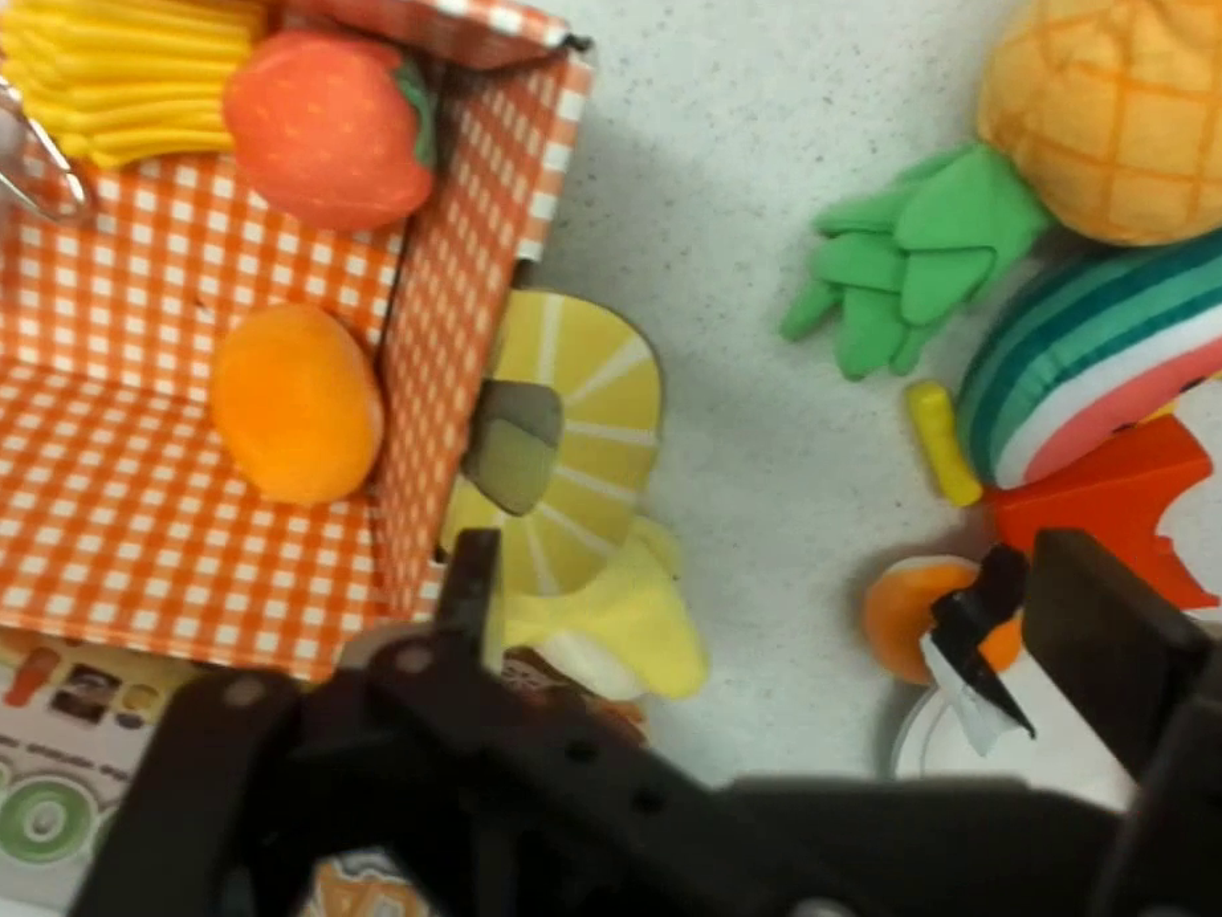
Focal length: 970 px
Swinging the camera left or right: which one points it more away from the pineapple? -> Left.
Of the pale yellow banana toy and the strawberry at pixel (328, 127), how many sit further left in the photo than the strawberry at pixel (328, 127): none or one? -> None.
For a narrow frame that holds only half the photo, right or left, which half should go in so the black strip is included? -> Right.
Scanning this photo from bottom to top, which do you reach first, the strawberry at pixel (328, 127) or the orange ball? -> The orange ball.
Using a depth slice that isolates whichever of the strawberry at pixel (328, 127) and the black strip is nearer, would the slice exclude the black strip? -> Yes.
Which direction word would mislead someone about where the strawberry at pixel (328, 127) is relative to the pineapple, left or right? -> Right.
